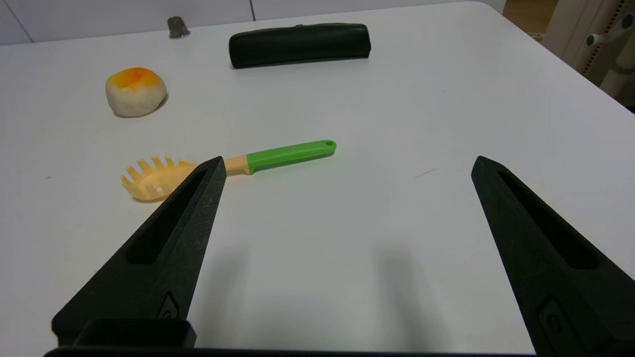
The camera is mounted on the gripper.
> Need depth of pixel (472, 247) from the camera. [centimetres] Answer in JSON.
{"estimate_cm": 23.1}
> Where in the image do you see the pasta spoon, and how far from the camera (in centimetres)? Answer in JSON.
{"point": [287, 154], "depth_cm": 29.8}
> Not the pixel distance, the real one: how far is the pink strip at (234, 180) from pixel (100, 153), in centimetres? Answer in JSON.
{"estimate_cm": null}
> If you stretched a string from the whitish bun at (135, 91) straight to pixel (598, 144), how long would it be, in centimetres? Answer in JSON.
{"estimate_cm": 48.3}
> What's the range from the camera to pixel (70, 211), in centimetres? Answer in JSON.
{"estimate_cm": 28.3}
